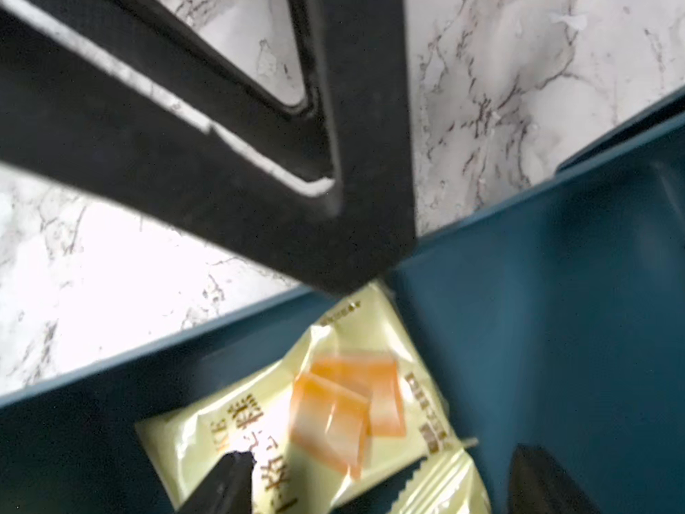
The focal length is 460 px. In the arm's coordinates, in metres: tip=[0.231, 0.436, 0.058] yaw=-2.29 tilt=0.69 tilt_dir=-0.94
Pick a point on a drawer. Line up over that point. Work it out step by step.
Drawer: pixel (637, 343)
Where the gripper would land: (347, 432)
Gap right in the picture ≈ 0.094 m
Gap up in the picture ≈ 0.024 m
Picture right, in the arm's axes = (cos(yaw), sin(yaw)) = (cos(-2.29), sin(-2.29)) = (-0.659, -0.752)
Picture up, in the arm's axes = (-sin(yaw), cos(yaw)) = (0.752, -0.659)
Move = gap right × picture right + gap up × picture up = 0.094 × (-0.659, -0.752) + 0.024 × (0.752, -0.659) = (-0.044, -0.087) m
Target = tip + move = (0.231, 0.436) + (-0.044, -0.087) = (0.187, 0.349) m
Length of the move = √((-0.044)² + (-0.087)²) = 0.097 m
Lined up to begin with (within 0.02 m)? 0.097 ≥ 0.02, so no
